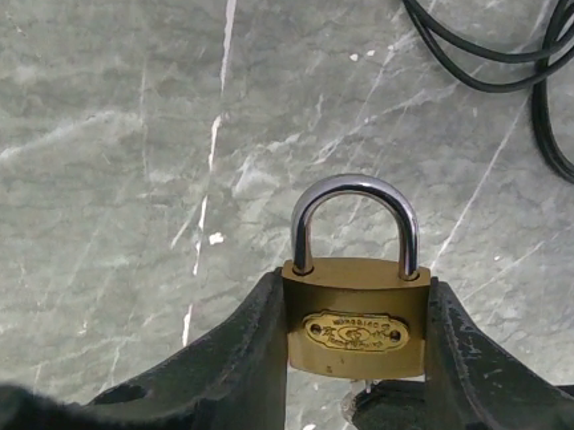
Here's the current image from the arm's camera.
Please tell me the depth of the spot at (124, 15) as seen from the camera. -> 0.267 meters from the camera.
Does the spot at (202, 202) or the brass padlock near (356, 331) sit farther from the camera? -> The spot at (202, 202) is more distant.
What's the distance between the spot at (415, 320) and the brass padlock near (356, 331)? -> I'd say 0.014 meters.
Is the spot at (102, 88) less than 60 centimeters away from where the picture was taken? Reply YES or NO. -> YES
